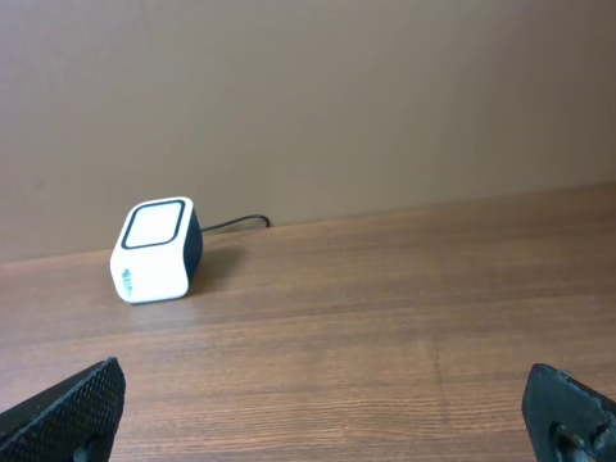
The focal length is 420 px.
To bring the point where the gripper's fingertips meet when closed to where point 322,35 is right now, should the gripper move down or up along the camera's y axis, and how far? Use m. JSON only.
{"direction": "up", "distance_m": 0.283}

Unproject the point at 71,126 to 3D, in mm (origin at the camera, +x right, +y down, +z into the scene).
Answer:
(-335, -148, 598)

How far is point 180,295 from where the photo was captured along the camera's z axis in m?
0.503

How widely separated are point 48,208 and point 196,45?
0.353 metres

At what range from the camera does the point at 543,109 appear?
553mm

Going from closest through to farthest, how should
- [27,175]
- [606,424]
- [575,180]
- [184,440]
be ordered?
[606,424]
[184,440]
[575,180]
[27,175]

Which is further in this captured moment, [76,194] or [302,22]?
[76,194]

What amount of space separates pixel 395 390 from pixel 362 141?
36.5cm

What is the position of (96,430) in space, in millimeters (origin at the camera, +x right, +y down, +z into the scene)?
(-43, 41, 86)

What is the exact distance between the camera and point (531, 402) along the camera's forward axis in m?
0.089

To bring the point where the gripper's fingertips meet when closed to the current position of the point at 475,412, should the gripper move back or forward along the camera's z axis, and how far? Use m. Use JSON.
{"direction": "forward", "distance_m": 0.196}

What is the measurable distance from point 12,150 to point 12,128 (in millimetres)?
34

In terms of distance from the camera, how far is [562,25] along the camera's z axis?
50.5cm

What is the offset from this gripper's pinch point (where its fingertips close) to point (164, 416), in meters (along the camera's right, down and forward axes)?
(-0.119, 0.116, 0.246)

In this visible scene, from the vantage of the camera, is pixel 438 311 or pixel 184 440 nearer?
pixel 184 440

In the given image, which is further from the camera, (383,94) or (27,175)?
(27,175)

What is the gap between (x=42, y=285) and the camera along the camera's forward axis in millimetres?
601

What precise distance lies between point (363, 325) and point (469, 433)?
14.2 centimetres

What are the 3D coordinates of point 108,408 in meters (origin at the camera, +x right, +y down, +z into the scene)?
(-0.043, 0.038, 0.090)

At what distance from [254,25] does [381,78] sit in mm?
176

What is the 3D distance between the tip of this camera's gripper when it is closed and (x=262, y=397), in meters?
0.269

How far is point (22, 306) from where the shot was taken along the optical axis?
1.838 ft

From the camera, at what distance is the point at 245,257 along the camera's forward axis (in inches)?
22.57

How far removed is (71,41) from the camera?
0.546m

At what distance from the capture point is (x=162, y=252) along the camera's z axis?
1.605 ft

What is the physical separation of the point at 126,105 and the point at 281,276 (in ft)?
1.063

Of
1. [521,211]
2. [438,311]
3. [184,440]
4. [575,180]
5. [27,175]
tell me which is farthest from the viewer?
[27,175]
